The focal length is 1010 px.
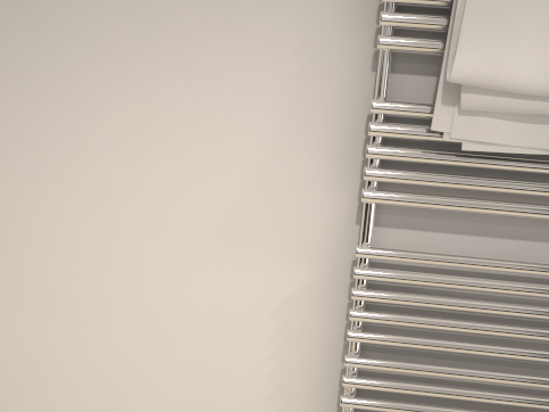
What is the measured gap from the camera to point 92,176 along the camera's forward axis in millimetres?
1606

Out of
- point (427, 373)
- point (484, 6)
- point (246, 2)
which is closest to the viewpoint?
point (484, 6)

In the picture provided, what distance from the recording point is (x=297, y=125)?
5.16ft

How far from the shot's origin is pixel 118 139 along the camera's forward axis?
5.21ft

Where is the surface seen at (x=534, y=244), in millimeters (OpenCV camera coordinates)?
(401, 57, 1609)

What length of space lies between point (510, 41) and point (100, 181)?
66 cm

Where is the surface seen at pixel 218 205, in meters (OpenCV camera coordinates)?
(-0.09, 0.00, 1.61)

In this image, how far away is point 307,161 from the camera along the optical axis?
1588 mm

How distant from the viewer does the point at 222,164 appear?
5.23ft

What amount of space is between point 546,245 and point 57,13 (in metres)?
0.84

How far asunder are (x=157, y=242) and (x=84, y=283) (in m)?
0.14

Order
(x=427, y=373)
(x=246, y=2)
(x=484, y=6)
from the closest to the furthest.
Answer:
(x=484, y=6) < (x=246, y=2) < (x=427, y=373)

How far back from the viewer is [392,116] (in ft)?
5.13

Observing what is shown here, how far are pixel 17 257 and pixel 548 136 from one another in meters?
0.85

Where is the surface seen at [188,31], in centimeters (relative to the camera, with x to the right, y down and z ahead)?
(-13, -27, 154)

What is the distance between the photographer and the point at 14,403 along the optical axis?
5.62ft

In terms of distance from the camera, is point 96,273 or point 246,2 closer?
point 246,2

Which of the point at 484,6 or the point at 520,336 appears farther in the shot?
the point at 520,336

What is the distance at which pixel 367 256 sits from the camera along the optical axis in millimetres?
1580

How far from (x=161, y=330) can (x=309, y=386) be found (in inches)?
10.2

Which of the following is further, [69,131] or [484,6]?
[69,131]

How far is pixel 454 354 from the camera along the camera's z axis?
65.4 inches

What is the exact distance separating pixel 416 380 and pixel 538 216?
0.34 m
